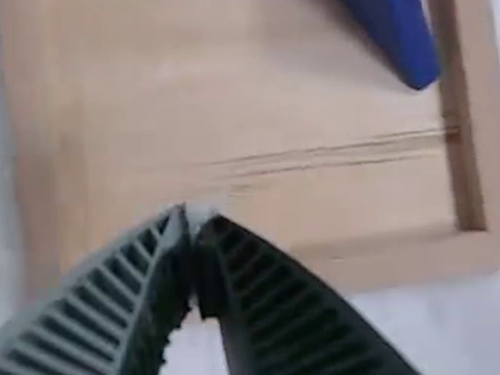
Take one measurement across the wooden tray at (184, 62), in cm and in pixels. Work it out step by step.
Real size ≈ 12.2 cm
Opposite edges: (5, 80), (492, 31)
Apparent size = √((492 − 5)² + (80 − 31)²) = 489 px
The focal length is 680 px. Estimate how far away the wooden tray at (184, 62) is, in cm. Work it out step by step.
Depth = focal length × real size / apparent size = 680 × 12.2 / 489 = 17.0 cm
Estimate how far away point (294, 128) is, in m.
0.169
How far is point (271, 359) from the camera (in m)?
0.091
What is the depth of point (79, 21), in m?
0.167
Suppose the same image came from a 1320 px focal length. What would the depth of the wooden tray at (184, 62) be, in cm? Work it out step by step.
Depth = focal length × real size / apparent size = 1320 × 12.2 / 489 = 32.9 cm
